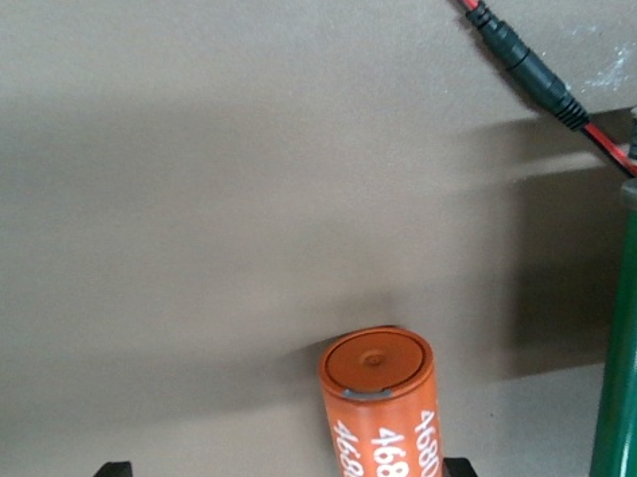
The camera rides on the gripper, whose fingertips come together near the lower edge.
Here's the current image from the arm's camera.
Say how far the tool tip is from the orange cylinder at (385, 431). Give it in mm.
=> 44 mm.
